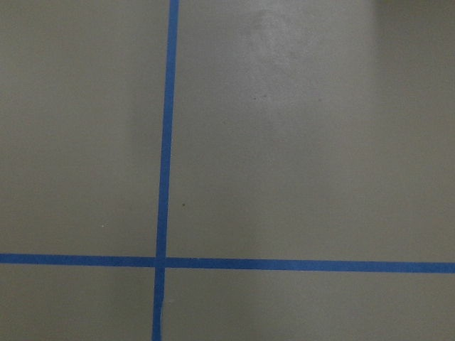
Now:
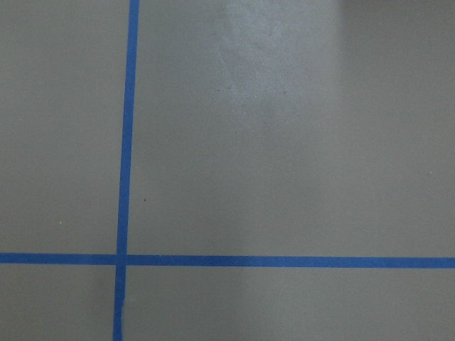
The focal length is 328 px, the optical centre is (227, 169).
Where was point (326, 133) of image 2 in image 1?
[361, 141]
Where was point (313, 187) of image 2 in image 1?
[349, 193]
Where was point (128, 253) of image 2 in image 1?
[167, 255]
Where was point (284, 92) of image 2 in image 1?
[319, 100]
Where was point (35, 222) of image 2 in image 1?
[78, 225]
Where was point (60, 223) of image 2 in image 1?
[102, 226]
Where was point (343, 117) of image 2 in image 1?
[378, 125]
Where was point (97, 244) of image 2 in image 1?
[138, 247]
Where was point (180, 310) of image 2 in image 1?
[217, 312]
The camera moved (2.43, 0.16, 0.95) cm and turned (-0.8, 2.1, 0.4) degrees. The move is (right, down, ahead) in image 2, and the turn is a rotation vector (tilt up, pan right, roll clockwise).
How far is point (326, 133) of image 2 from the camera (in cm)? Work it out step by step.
In image 1: (361, 141)
Lens distortion: small
Corrected for the turn = (361, 141) rotated by (0.8, -2.1, -0.4) degrees = (347, 136)
Disparity in x = 347 - 326 = 21 px
Pixels from centre = 347 - 227 = 120 px
Depth = (focal length × move right - pixels from centre × move ahead) / disparity = (328 × 2.43 - 120 × 0.95) / 21 = (797.04 - 114) / 21 = 683.04 / 21 = 32.5 cm
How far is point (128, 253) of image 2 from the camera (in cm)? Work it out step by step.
In image 1: (167, 255)
Lens distortion: small
Corrected for the turn = (167, 255) rotated by (0.8, -2.1, -0.4) degrees = (155, 251)
Disparity in x = 155 - 128 = 27 px
Pixels from centre = 155 - 227 = -72 px
Depth = (focal length × move right - pixels from centre × move ahead) / disparity = (328 × 2.43 - (-72) × 0.95) / 27 = (797.04 - (-68.4)) / 27 = 865.44 / 27 = 32.1 cm
